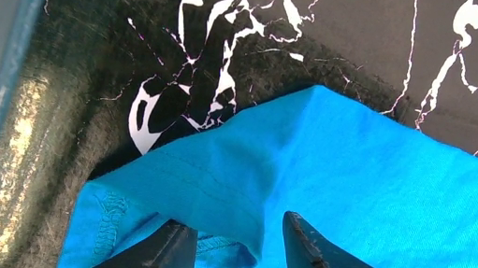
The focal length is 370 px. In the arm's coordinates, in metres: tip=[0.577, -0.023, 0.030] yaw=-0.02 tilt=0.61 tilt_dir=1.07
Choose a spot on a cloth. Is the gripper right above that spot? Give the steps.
Cloth: at (441, 218)
Where the gripper would land: (239, 216)
Offset right in the picture: about 0.118 m
Offset up in the picture: about -0.022 m
Picture right, in the arm's axes = (cos(yaw), sin(yaw)) = (cos(-0.02), sin(-0.02)) = (1.000, -0.020)
Picture up, in the arm's axes = (-sin(yaw), cos(yaw)) = (0.020, 1.000)
Move = offset right * picture right + offset up * picture up = 0.118 * (1.000, -0.020) + (-0.022) * (0.020, 1.000) = (0.118, -0.024) m
Goal = tip + move = (0.577, -0.023) + (0.118, -0.024) = (0.695, -0.047) m
Length of the move = sqrt(0.118^2 + (-0.024)^2) = 0.120 m
Lined up (within 0.02 m)? 0.120 >= 0.02, so no
